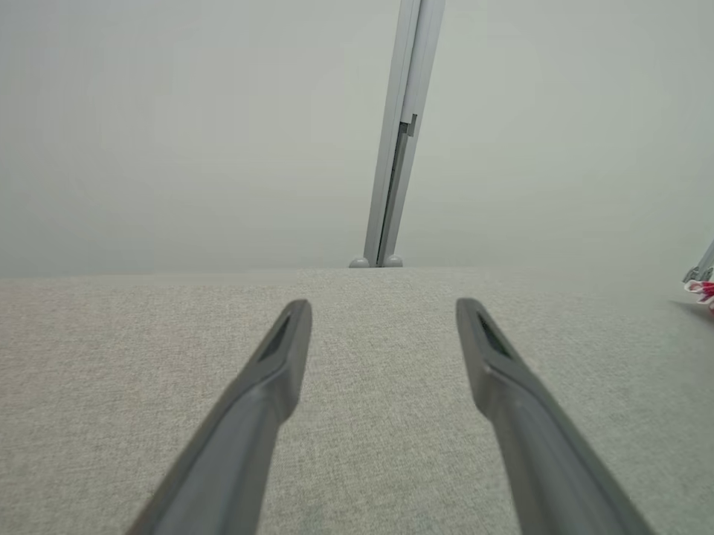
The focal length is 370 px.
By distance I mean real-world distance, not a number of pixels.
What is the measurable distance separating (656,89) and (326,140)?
0.676 m

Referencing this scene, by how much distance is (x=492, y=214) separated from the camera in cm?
73.4

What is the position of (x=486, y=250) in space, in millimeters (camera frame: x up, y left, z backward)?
(34, -279, -776)

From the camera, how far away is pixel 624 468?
18.8 centimetres

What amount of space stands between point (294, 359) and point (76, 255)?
0.612m

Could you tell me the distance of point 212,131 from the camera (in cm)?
53.0

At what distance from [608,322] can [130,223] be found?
0.623 meters

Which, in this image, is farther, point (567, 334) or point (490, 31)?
point (490, 31)

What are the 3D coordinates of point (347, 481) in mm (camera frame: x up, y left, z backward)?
(-98, 4, -170)

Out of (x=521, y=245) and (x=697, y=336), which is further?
(x=521, y=245)

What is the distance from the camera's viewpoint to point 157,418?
7.55 inches

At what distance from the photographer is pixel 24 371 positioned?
21.3cm

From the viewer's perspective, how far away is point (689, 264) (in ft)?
3.085

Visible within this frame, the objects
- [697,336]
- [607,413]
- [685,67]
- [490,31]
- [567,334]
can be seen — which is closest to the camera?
[607,413]

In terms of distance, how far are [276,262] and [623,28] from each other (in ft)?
2.476

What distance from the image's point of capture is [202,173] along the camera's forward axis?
55.3 cm

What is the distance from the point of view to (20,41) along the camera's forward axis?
426 mm

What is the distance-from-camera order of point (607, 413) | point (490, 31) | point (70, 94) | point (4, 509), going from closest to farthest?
point (4, 509) < point (607, 413) < point (70, 94) < point (490, 31)

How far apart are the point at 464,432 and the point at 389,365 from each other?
6.2cm

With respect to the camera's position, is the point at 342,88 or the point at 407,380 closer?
the point at 407,380

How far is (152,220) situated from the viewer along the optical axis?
22.26 inches

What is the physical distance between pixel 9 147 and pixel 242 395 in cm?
59.9

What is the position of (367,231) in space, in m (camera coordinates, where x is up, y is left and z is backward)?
(0.064, -0.019, -0.677)
